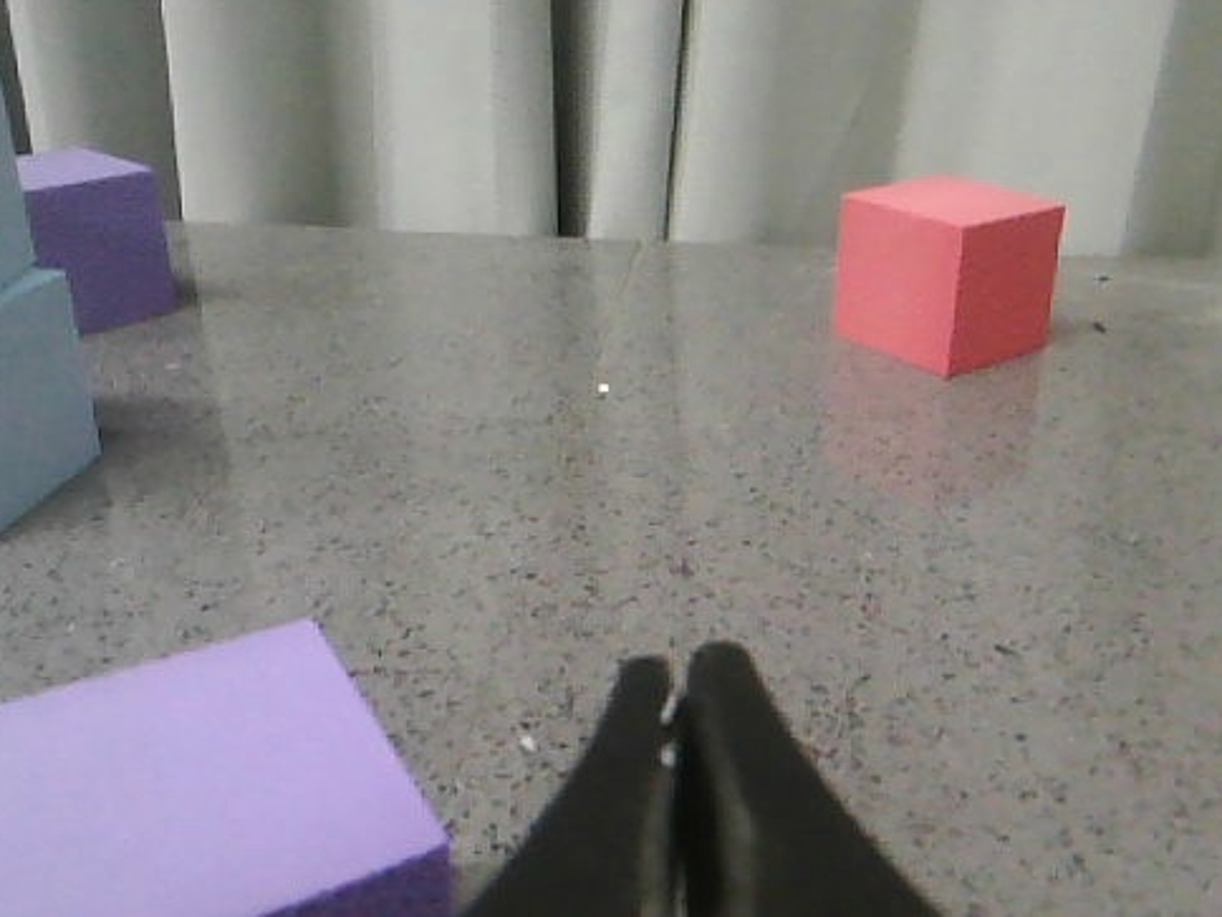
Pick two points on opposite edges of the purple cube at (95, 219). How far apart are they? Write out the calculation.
Physical span ≈ 7.9 cm
Endpoints: (80, 147), (117, 325)
Span in pixels = √((117 - 80)² + (325 - 147)²) = 182 px
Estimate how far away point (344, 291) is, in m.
0.551
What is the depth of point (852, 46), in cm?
61.7
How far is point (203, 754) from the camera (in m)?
0.172
